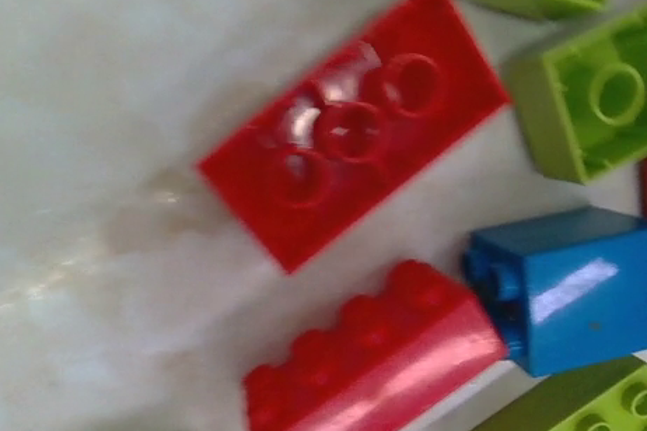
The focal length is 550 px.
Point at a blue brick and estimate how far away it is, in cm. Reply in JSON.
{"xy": [573, 284], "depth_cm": 12.9}
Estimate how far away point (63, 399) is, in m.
0.15
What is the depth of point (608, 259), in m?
0.13
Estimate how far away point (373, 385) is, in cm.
12.7
